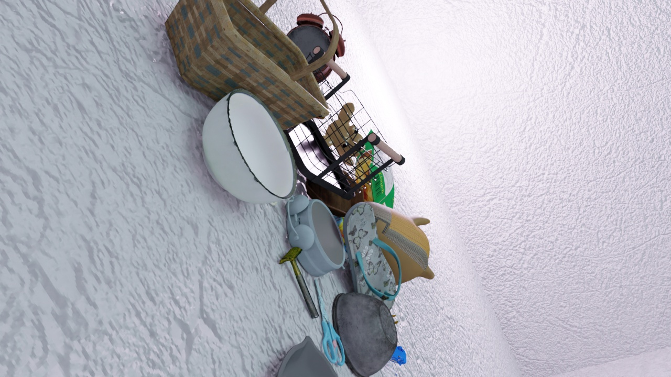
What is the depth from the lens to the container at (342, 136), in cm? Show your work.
Opposite edges: (330, 59), (401, 164)
Physical size parallel to the image plane ~ 22.4 cm
Size in the image = sqrt((401 - 330)**2 + (164 - 59)**2) = 127 px
Focal length ~ 480 px
Distance = focal length * physical size / size in the image = 480 * 22.4 / 127 = 84.7 cm
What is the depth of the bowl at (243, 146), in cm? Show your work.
Opposite edges: (248, 91), (249, 202)
Physical size parallel to the image plane ~ 14.5 cm
Size in the image = sqrt((249 - 248)**2 + (202 - 91)**2) = 111 px
Distance = focal length * physical size / size in the image = 480 * 14.5 / 111 = 62.7 cm
